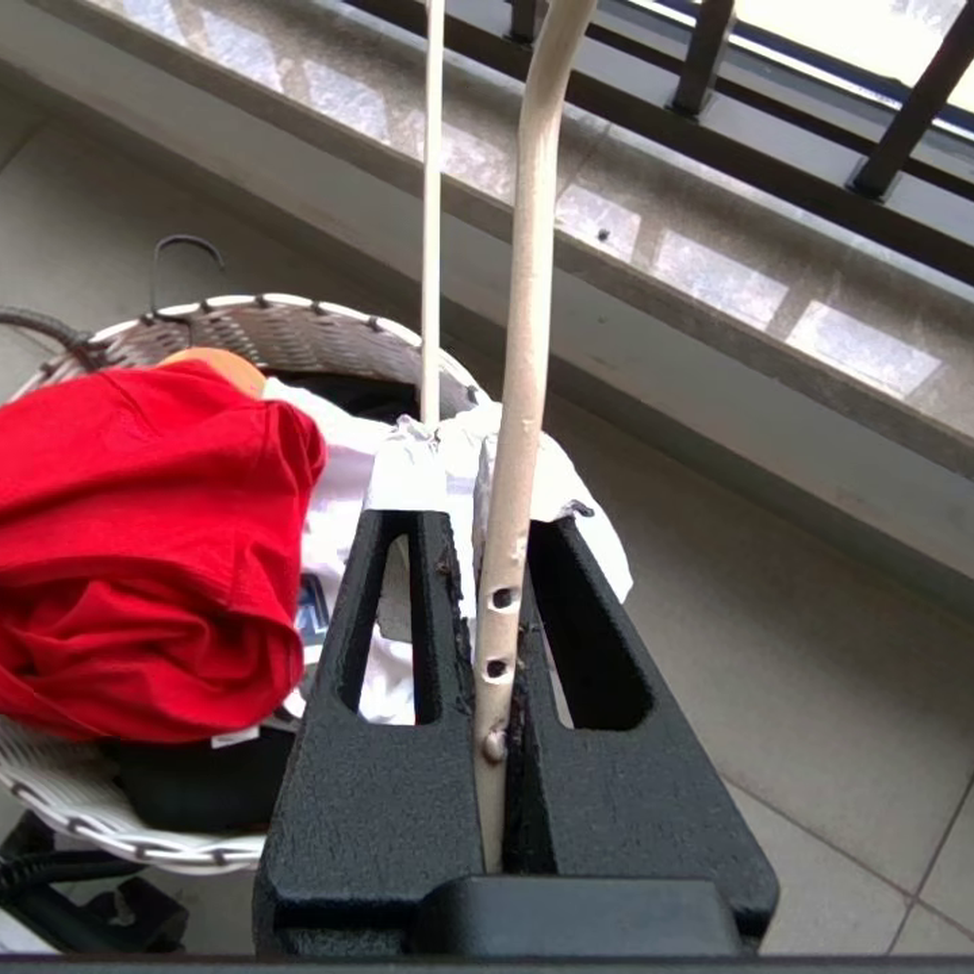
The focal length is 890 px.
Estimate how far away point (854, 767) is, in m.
0.737
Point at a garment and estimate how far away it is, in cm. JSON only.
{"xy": [58, 572], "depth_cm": 41.6}
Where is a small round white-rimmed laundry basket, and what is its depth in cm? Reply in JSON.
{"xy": [292, 333], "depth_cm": 57.7}
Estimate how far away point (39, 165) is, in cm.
103.3
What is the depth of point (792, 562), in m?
0.792
